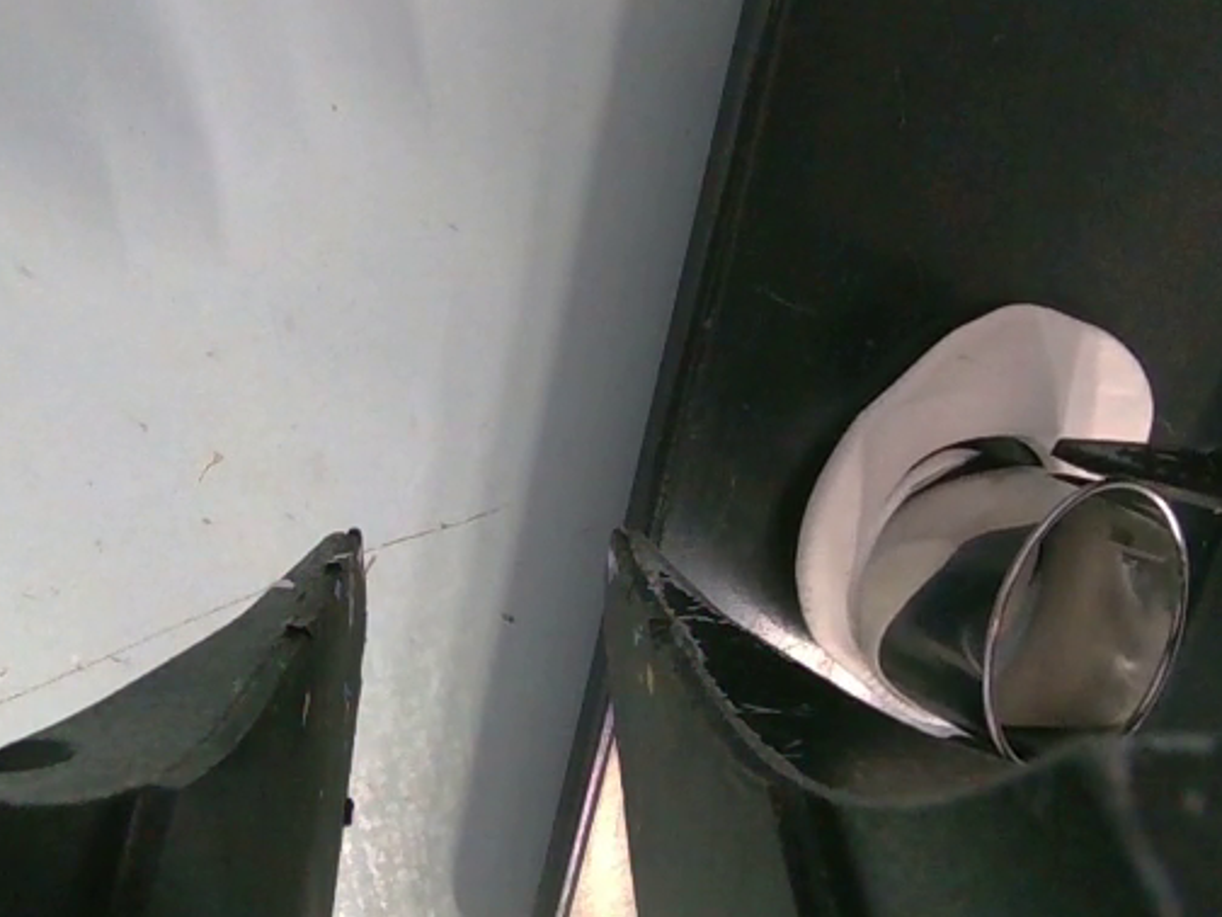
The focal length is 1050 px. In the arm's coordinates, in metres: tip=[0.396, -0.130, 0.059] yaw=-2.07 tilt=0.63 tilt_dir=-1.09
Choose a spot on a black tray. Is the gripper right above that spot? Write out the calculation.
Black tray: pixel (1116, 100)
Going straight down, the gripper lands at: (383, 439)
Gap right in the picture ≈ 0.170 m
Gap up in the picture ≈ 0.055 m
Picture right, in the arm's axes = (cos(yaw), sin(yaw)) = (cos(-2.07), sin(-2.07)) = (-0.479, -0.878)
Picture up, in the arm's axes = (-sin(yaw), cos(yaw)) = (0.878, -0.479)
Move = gap right × picture right + gap up × picture up = 0.170 × (-0.479, -0.878) + 0.055 × (0.878, -0.479) = (-0.033, -0.176) m
New position = tip + move = (0.396, -0.130) + (-0.033, -0.176) = (0.363, -0.306) m
Length of the move = √((-0.033)² + (-0.176)²) = 0.179 m
Lined up (within 0.02 m)? 0.179 ≥ 0.02, so no
